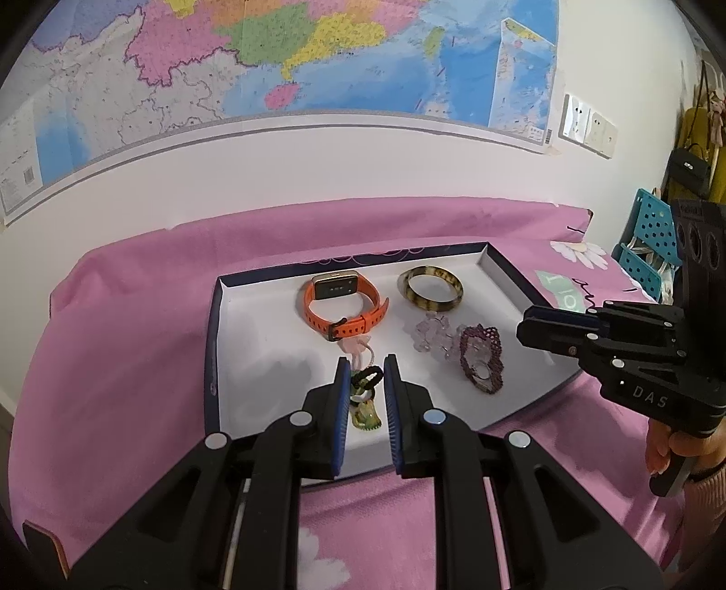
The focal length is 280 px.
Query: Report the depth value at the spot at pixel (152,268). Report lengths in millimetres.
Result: 270 mm, roughly.
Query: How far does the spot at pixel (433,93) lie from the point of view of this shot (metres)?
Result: 0.271 m.
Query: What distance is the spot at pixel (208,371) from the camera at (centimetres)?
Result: It's 16.1 cm away.
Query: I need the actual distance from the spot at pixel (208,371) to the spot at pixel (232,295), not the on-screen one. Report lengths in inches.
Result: Around 3.8 in.
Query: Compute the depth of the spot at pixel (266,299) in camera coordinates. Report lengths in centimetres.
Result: About 25.1 cm from the camera.
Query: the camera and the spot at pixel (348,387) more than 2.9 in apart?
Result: Yes
